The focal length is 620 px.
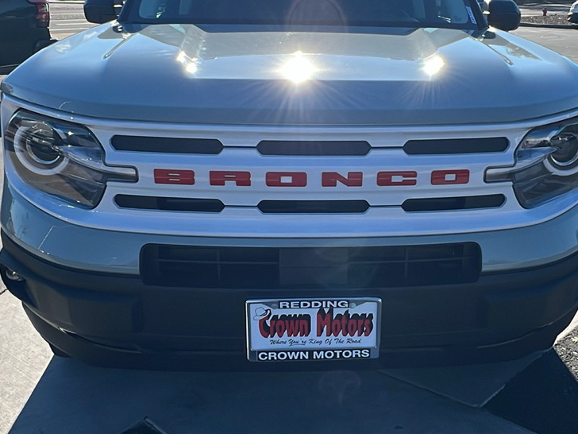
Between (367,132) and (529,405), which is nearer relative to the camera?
(367,132)

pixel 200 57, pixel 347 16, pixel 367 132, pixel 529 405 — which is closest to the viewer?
pixel 367 132

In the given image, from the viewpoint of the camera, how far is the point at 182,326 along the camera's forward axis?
1797 mm

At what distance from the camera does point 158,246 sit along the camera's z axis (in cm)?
177

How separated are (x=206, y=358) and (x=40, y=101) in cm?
90

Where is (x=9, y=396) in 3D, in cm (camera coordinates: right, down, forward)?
(-106, 68, 251)

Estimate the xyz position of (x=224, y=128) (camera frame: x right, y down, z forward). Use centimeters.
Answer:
(-17, -24, 168)

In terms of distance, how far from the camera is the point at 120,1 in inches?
147

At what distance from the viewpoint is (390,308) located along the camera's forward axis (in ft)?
5.80

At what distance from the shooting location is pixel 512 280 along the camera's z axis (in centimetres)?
179

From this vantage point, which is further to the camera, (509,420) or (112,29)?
(112,29)

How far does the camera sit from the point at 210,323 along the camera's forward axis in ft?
5.83

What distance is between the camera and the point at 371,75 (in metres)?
1.82

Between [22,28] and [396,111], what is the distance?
7029mm

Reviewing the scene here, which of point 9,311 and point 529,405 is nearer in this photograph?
point 529,405

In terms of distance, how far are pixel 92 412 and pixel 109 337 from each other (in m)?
0.67

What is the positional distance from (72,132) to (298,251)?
728 mm

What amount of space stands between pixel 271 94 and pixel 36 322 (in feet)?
3.51

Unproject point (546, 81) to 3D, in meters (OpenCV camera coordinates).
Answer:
(0.81, -0.42, 1.88)

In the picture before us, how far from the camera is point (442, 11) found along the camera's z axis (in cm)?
301

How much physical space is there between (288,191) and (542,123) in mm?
771

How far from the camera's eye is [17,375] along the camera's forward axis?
264 cm

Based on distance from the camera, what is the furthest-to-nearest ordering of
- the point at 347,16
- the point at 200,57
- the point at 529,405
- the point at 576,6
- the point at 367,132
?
the point at 576,6 > the point at 347,16 > the point at 529,405 > the point at 200,57 > the point at 367,132
